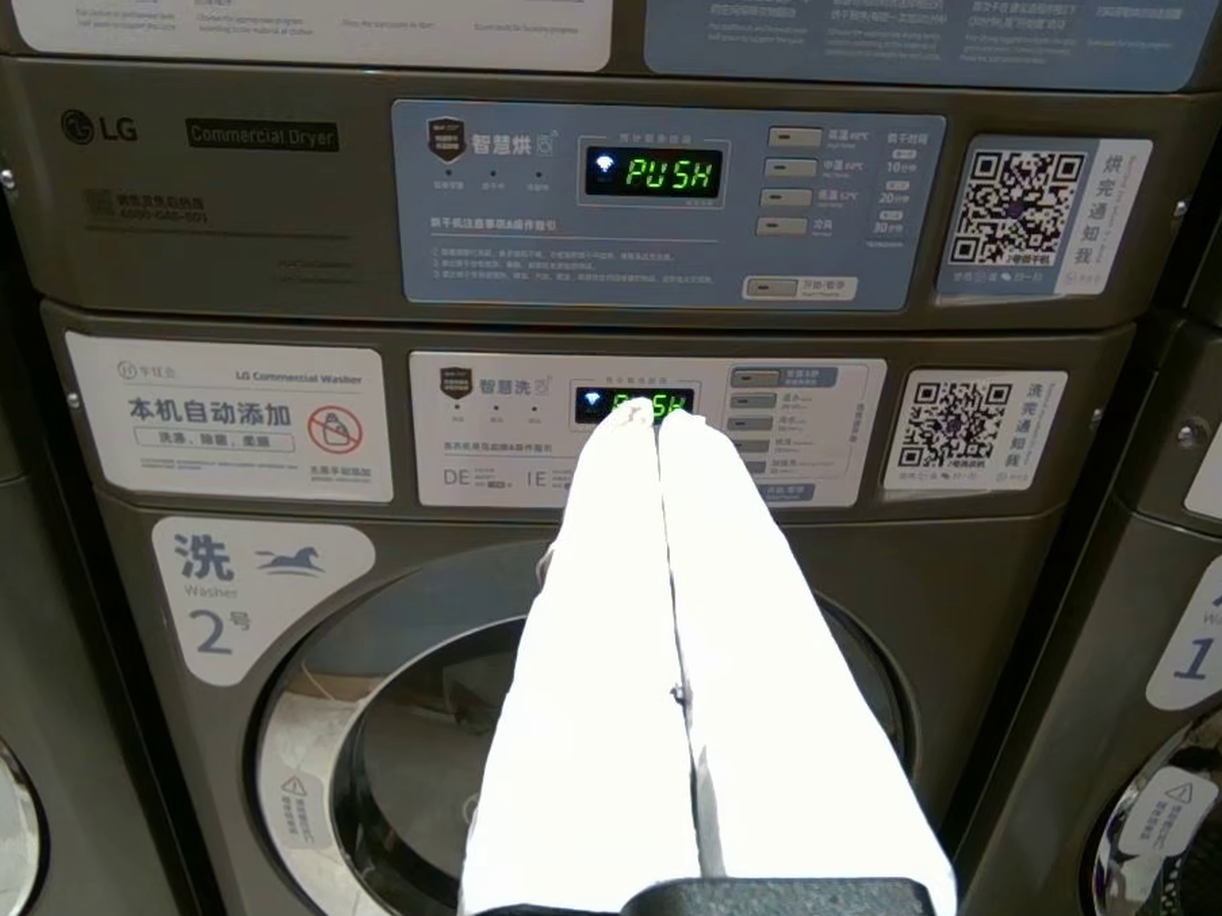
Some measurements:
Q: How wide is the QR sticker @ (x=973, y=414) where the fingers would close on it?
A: Around 9.8 centimeters.
